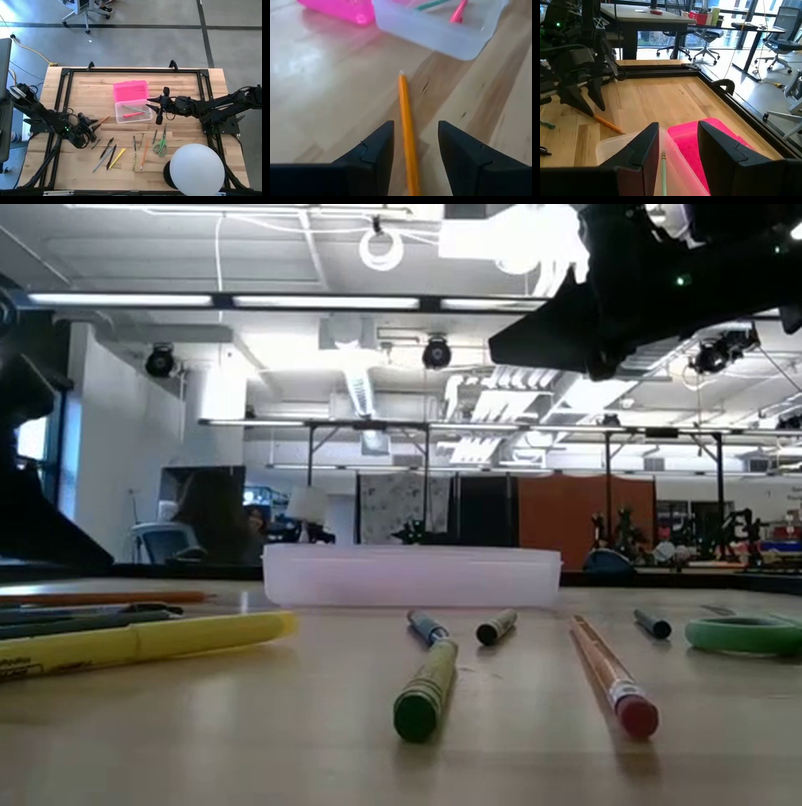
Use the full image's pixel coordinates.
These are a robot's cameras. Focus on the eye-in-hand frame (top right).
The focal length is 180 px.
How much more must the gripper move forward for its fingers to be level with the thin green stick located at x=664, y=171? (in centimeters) approximately 14.6 cm
